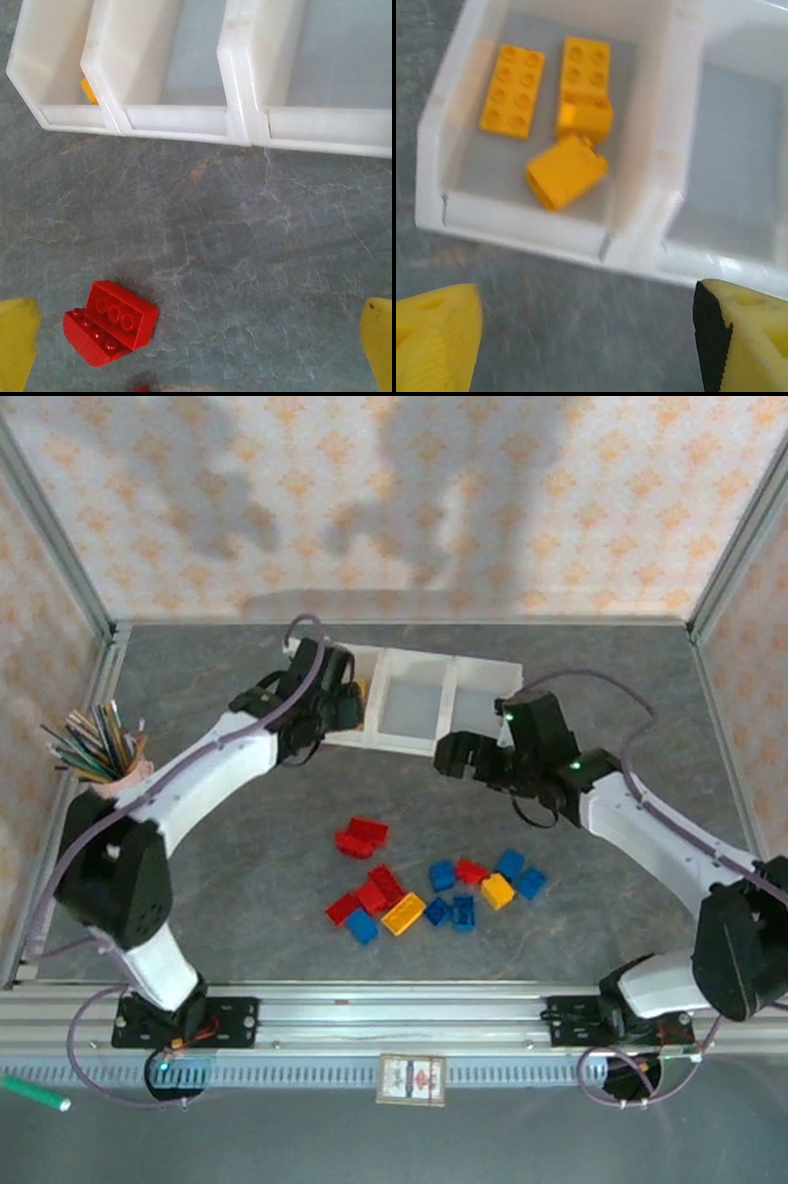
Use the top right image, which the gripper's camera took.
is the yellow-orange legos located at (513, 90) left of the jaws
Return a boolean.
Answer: true
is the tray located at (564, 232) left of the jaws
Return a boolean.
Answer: true
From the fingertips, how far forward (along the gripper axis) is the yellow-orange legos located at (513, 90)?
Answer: 19.3 centimeters
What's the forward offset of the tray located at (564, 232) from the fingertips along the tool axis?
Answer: 11.1 centimeters
